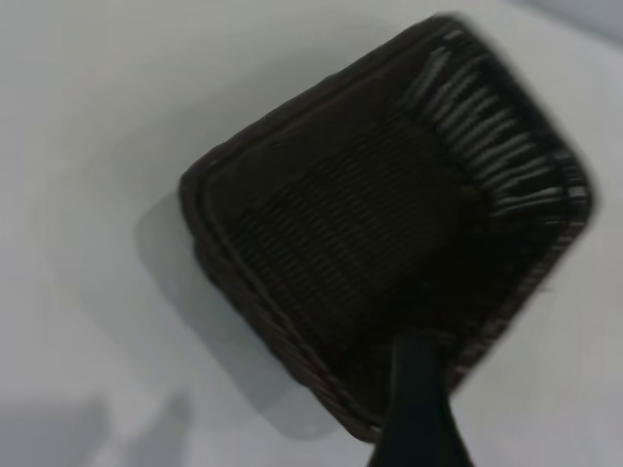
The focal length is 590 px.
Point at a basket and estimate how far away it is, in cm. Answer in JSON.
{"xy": [370, 214], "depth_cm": 49.6}
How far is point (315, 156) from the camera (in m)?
0.474
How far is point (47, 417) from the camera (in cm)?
38.5
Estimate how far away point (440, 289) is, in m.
0.468
